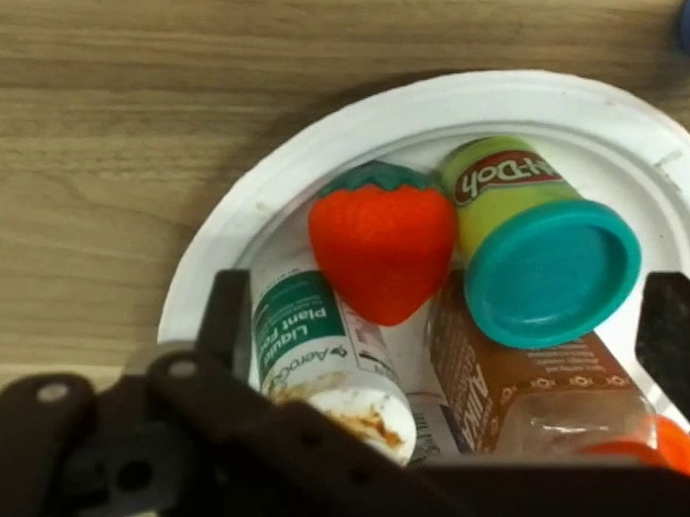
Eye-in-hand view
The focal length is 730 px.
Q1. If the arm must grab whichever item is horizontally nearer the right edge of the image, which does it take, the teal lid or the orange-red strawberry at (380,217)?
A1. The teal lid

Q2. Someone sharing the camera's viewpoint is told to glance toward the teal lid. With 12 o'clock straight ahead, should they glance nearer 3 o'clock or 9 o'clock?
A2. 3 o'clock

